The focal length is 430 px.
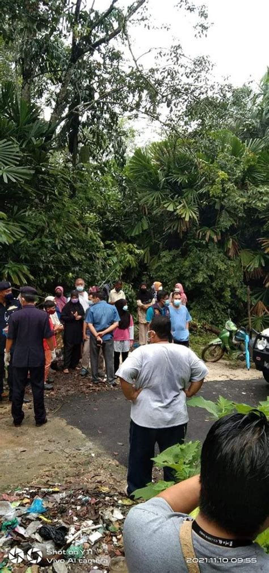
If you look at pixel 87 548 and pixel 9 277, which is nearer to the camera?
pixel 87 548

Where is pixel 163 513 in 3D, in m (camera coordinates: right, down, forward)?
(0.08, 0.64, 1.22)

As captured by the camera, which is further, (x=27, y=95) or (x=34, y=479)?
(x=27, y=95)

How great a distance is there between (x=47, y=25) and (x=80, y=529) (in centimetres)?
744

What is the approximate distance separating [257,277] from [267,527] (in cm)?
1226

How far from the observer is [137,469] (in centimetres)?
329

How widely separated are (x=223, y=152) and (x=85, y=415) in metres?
8.69

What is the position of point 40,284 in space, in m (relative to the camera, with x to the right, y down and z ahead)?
(-2.05, -0.05, 9.34)

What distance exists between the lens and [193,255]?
1209 centimetres

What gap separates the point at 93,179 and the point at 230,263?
446cm

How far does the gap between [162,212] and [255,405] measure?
743 centimetres

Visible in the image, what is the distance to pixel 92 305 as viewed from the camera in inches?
273

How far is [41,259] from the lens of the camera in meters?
9.07

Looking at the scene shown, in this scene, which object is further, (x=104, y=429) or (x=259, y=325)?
(x=259, y=325)

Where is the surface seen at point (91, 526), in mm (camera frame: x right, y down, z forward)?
(-308, 1720, 3088)

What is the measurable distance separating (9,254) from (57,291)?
141 cm

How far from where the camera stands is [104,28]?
9.52 metres

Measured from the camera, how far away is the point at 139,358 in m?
3.19

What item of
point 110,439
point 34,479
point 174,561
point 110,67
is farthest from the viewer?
point 110,67

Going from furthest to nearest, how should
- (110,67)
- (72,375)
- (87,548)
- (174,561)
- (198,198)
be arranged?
(198,198)
(110,67)
(72,375)
(87,548)
(174,561)

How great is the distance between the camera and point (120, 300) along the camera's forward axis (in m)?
7.43

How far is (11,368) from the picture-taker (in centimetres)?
548

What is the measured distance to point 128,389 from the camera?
10.4ft
